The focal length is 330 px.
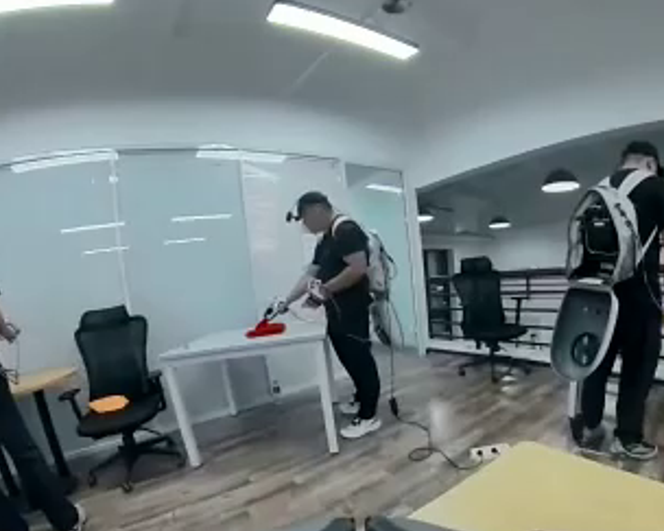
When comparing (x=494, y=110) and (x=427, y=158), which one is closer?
(x=494, y=110)

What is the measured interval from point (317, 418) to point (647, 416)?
237.9cm

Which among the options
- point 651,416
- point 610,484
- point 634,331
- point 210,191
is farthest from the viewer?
point 210,191

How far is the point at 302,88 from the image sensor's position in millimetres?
3573

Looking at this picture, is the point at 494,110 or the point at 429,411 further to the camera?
the point at 494,110

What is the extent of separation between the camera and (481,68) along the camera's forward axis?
10.754 ft

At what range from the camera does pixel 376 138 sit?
4.049 m

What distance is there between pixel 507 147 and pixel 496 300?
155.6cm

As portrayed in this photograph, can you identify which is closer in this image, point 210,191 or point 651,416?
point 651,416

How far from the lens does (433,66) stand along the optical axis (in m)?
3.841

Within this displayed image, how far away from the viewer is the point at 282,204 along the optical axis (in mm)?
3303

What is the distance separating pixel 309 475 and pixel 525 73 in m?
3.858

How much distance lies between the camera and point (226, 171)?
10.002ft

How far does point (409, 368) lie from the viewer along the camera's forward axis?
11.279 ft

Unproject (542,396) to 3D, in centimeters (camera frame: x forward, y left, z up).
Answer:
(209.4, -163.2, -93.3)

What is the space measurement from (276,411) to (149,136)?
2610 mm

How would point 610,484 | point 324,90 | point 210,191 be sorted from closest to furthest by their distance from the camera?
point 610,484 < point 210,191 < point 324,90

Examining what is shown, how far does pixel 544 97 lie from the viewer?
2712 mm

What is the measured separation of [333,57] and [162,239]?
2598 mm

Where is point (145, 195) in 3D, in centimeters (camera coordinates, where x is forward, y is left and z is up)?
(264.5, 152.7, 63.2)

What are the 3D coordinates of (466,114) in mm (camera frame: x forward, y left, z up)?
(3529, -1432, 1731)

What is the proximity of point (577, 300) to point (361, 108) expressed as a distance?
341.0cm

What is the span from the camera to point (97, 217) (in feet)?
7.950
